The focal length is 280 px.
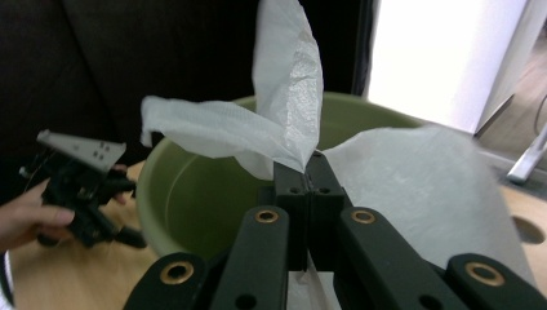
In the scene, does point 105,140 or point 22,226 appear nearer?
point 22,226

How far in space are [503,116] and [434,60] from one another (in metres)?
0.712

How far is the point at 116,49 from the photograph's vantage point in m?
1.041

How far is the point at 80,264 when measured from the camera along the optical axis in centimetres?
36.4

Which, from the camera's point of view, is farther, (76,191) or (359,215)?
(76,191)

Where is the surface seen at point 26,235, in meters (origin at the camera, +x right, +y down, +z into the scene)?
(-0.299, 0.099, 0.339)

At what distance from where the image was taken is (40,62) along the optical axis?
90.9 cm

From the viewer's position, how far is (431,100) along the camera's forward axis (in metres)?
1.677

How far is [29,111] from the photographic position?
3.071ft

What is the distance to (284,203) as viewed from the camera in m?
0.080

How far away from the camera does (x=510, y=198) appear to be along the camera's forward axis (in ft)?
1.368

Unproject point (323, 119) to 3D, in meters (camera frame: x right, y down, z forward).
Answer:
(0.051, -0.036, 0.285)

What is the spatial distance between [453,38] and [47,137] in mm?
1776

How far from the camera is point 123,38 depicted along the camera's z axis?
1.039 metres

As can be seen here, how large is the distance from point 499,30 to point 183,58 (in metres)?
1.489

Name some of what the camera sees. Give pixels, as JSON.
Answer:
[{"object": "bag", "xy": [284, 122]}]

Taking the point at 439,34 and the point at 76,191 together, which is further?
the point at 439,34

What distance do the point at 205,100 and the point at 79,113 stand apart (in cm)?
52.8
